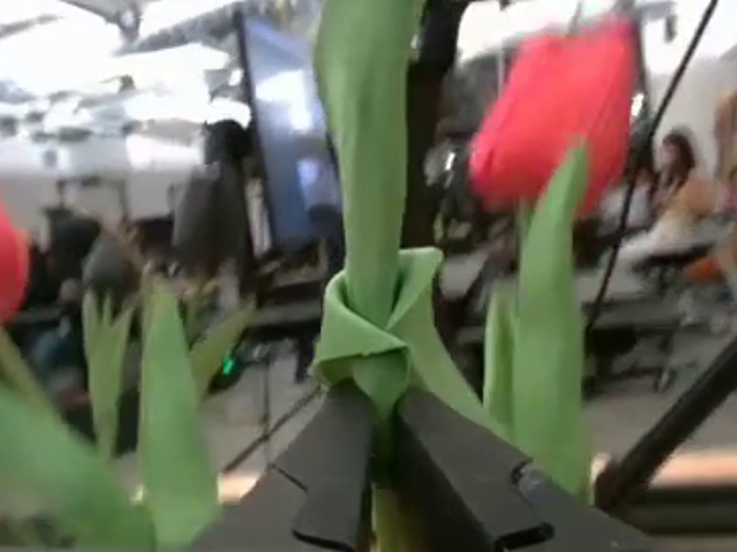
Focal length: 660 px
distance camera the surface at (664, 514)
Use feet. A rough figure will do. The depth is 2 feet.
distance camera the surface at (169, 126)
Use feet. A rough figure will do. The depth is 16 feet.
distance camera the surface at (709, 106)
Use feet. A rough figure will do. The depth is 14 feet.
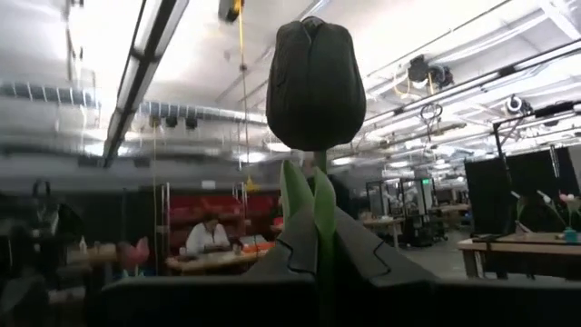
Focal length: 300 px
distance camera the surface at (80, 49)
Use feet. A rough figure will do. The depth is 10 feet.
distance camera the surface at (260, 58)
Use feet. A rough figure will do. The depth is 12 feet.
distance camera the surface at (41, 174)
Use feet. A rough figure will do. The depth is 14 feet.
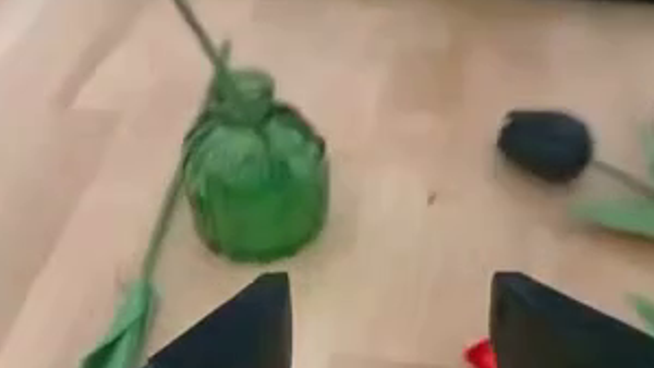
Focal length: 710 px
distance camera the surface at (585, 247)
Use feet. A rough figure will do. The depth is 1 foot.
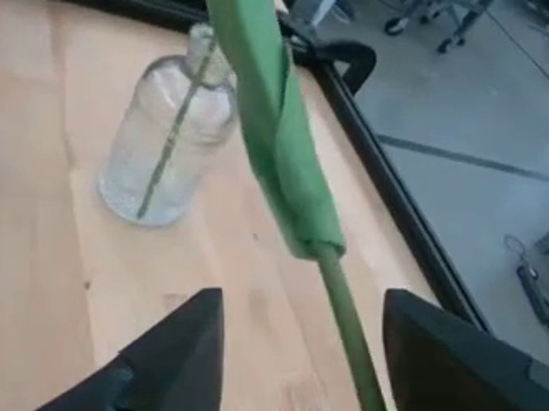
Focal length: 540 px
distance camera the surface at (325, 381)
Use feet. A rough figure will do. The depth is 1 foot.
